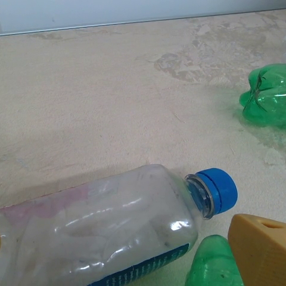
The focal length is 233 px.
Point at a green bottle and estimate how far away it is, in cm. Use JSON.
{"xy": [276, 94], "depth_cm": 21.8}
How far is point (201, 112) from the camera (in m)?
0.261
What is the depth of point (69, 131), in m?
0.232
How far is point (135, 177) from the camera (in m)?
0.136
